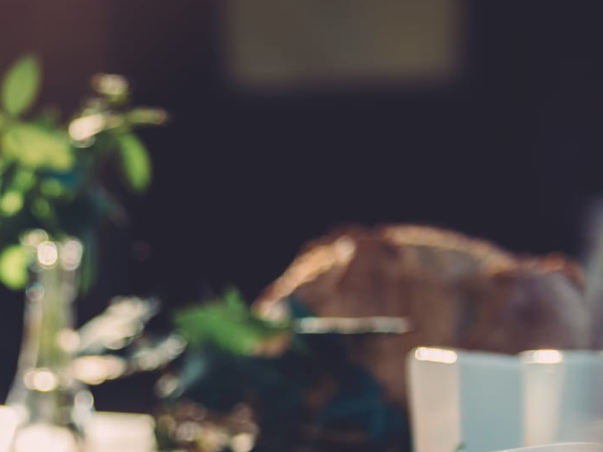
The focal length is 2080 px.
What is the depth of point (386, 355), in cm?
115.9
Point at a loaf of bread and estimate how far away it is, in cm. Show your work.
Pixel: (433, 294)
Endpoints: (276, 279), (587, 310)
Span in the image = √((587 - 276)² + (310 - 279)²) = 313 px
Real span ≈ 17.7 cm
Distance = focal length × real span / span in the image = 2080 × 17.7 / 313 = 117.6 cm
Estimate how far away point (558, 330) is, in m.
1.13
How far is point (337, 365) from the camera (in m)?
1.13
